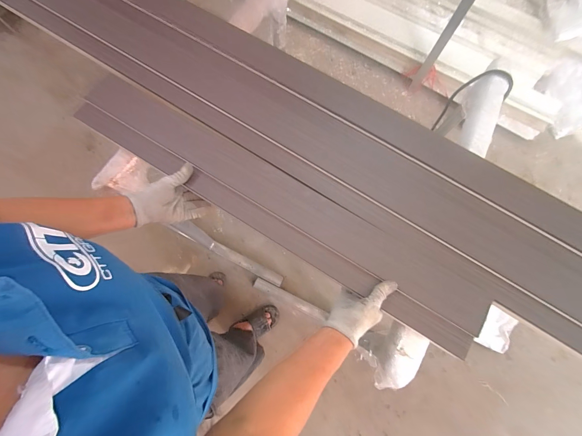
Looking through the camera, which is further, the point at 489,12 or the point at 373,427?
the point at 489,12

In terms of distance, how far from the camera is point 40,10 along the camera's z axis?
2.109ft

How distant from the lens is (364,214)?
1.662 feet

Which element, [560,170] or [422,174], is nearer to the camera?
[422,174]

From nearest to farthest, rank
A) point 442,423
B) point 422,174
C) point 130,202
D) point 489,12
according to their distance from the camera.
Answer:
1. point 130,202
2. point 422,174
3. point 442,423
4. point 489,12

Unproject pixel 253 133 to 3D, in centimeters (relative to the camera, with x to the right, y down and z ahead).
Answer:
(-8.1, -18.1, 56.2)

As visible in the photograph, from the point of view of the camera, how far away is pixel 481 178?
518 millimetres

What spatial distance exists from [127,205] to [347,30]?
1.643 meters

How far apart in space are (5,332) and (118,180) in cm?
50.0

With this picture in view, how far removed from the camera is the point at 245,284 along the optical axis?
4.147ft

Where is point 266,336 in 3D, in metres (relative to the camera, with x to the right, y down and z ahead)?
(-0.110, 0.527, 1.167)

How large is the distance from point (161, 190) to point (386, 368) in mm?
532

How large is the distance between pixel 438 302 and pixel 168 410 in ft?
1.428

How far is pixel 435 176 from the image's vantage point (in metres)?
0.528

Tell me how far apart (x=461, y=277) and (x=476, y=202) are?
0.154 meters

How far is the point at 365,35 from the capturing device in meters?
1.490

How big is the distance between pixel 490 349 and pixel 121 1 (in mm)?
1796

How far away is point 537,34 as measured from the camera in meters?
1.162

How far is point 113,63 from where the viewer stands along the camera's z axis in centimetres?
60.6

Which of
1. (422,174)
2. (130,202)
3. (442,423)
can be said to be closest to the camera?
(130,202)

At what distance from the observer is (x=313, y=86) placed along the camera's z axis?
58.8 centimetres

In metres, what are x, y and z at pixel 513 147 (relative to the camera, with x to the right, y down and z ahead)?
(1.191, -0.377, 1.402)

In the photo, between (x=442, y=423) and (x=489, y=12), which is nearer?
(x=442, y=423)
